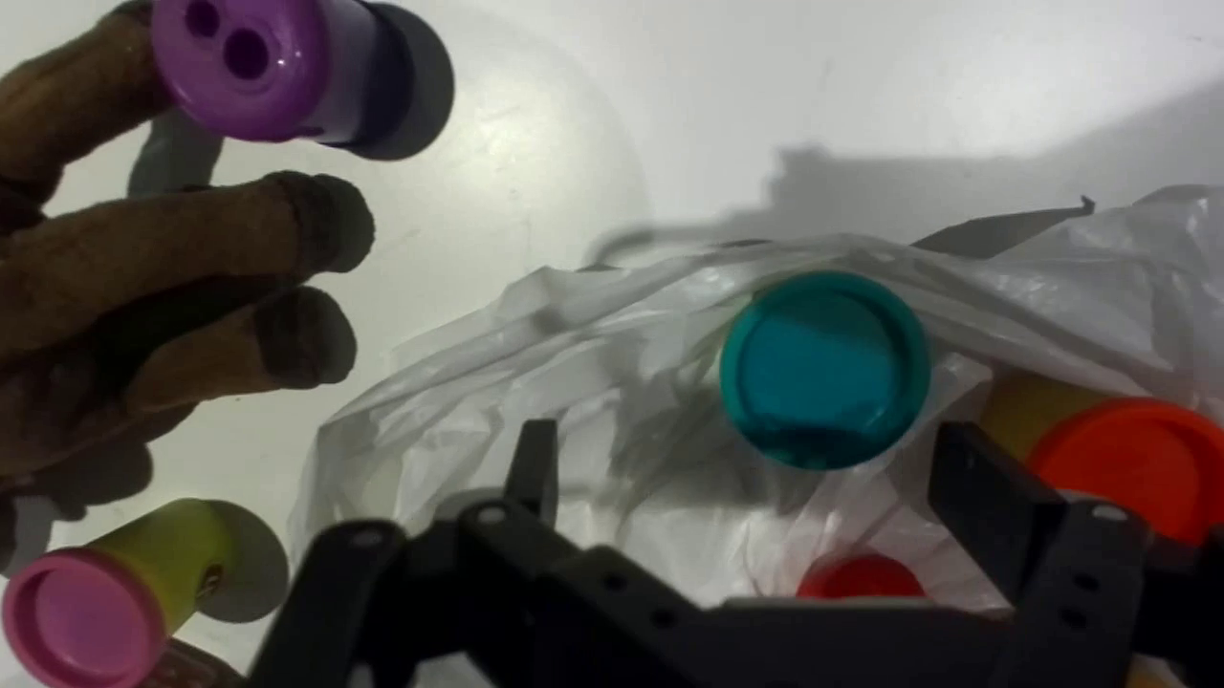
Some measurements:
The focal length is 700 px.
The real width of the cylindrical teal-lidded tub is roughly 2.0 in.
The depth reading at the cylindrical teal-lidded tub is 7.1 in.
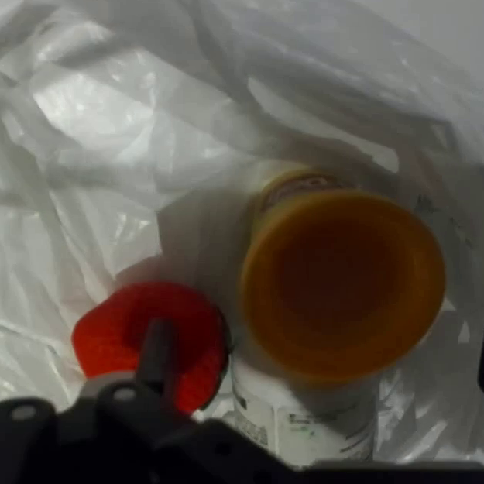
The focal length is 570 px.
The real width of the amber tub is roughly 1.9 in.
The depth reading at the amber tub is 5.6 in.
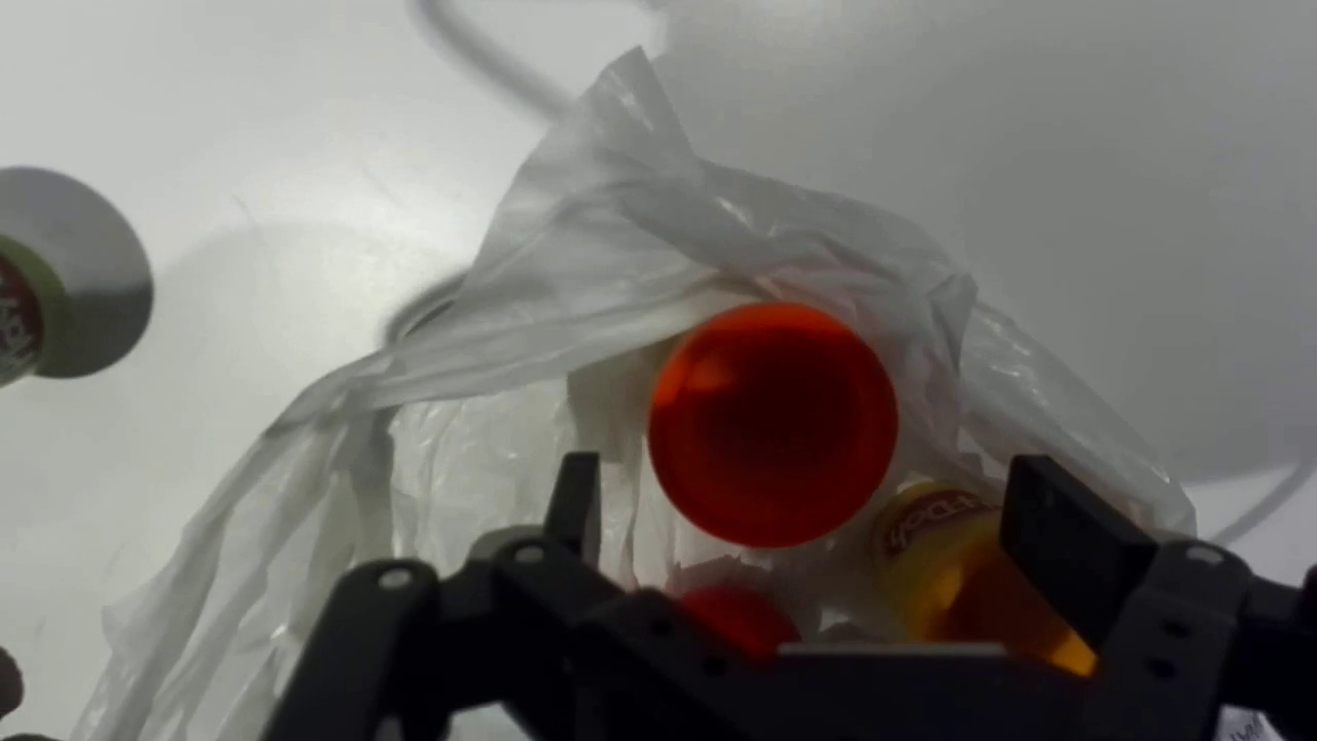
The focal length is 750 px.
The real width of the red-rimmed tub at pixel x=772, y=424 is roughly 2.0 in.
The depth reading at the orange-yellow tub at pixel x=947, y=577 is 6.8 in.
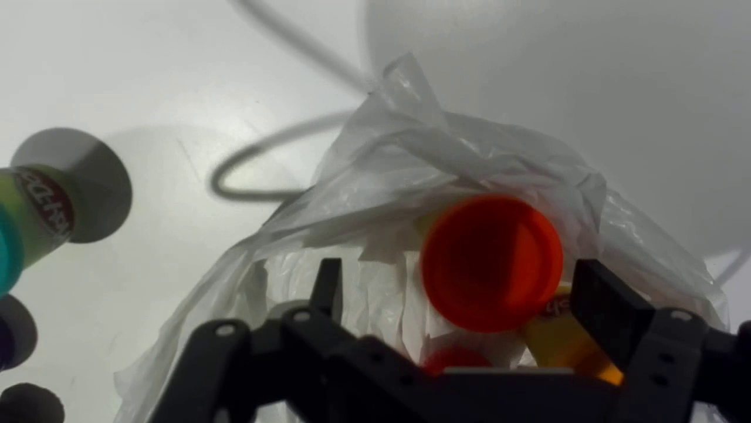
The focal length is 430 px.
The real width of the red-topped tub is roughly 2.0 in.
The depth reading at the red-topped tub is 6.3 in.
